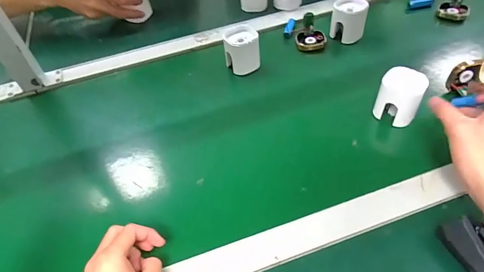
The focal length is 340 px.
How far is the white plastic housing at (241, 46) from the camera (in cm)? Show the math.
Opposite edges: (242, 24), (242, 75)
Real span: about 9.2 cm
Span in the image = 75 - 24 = 51 px
Depth = focal length * real span / span in the image = 340 * 9.2 / 51 = 61.3 cm
